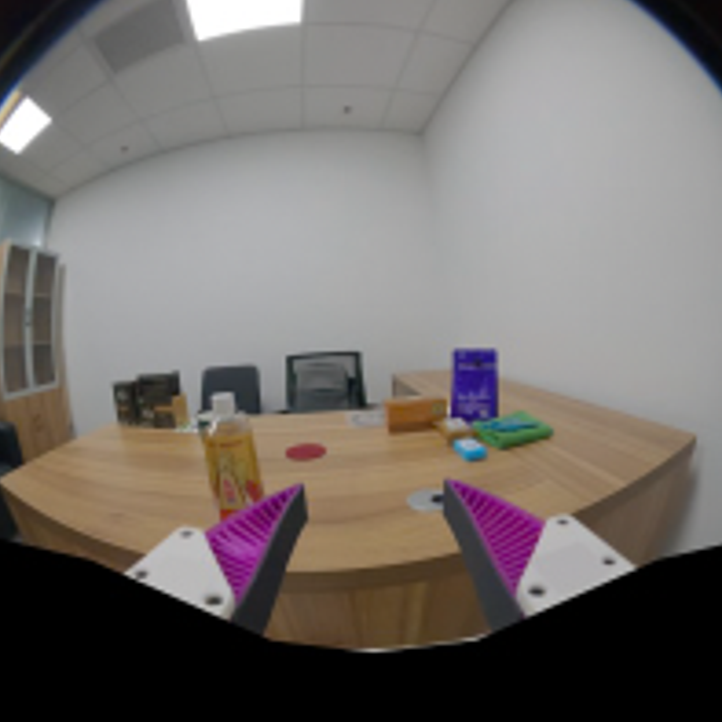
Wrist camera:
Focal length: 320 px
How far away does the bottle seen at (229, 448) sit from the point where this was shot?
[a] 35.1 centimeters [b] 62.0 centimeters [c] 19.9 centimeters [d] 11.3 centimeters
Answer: a
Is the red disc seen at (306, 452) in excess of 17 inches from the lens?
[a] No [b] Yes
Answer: b
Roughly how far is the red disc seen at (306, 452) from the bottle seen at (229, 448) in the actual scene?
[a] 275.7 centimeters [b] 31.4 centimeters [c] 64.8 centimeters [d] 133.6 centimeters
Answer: b
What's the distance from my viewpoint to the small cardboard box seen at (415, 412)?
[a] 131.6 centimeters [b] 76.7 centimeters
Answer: b
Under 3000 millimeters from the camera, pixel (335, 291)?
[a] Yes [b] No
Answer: a
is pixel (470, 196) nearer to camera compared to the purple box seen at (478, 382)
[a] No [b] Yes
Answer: a
